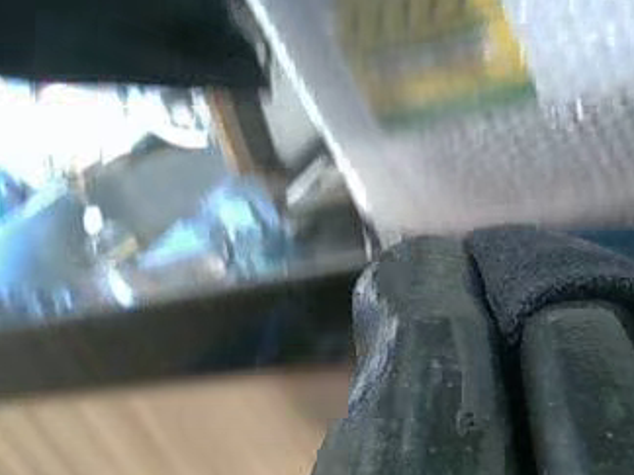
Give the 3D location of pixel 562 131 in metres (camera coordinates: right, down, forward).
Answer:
(0.103, -0.044, 0.322)

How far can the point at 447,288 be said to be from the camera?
79 millimetres

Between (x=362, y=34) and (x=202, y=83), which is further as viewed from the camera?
(x=362, y=34)

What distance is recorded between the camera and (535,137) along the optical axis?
0.332 m

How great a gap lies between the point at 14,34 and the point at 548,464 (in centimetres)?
25.7

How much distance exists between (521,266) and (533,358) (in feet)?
0.047

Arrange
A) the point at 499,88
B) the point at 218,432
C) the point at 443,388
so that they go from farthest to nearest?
the point at 218,432 > the point at 499,88 > the point at 443,388

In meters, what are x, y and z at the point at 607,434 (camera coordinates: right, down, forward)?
(0.022, 0.015, 0.059)

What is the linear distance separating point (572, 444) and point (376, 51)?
0.306 metres

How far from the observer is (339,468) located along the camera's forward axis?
63 mm

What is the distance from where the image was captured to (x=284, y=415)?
76.9 cm

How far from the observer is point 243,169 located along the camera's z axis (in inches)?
23.68

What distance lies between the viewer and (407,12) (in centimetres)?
32.6

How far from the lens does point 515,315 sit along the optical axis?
0.073 m

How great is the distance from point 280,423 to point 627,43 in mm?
575

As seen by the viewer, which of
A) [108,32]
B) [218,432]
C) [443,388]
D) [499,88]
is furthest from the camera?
[218,432]

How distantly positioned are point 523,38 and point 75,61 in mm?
167

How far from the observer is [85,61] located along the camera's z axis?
0.281 metres

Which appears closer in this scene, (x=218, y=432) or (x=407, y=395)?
(x=407, y=395)

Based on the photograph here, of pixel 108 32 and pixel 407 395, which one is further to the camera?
pixel 108 32

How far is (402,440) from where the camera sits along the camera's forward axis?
61 millimetres

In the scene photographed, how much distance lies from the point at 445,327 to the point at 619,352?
0.050ft

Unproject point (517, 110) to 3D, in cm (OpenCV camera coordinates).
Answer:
(8.5, -5.4, 32.8)
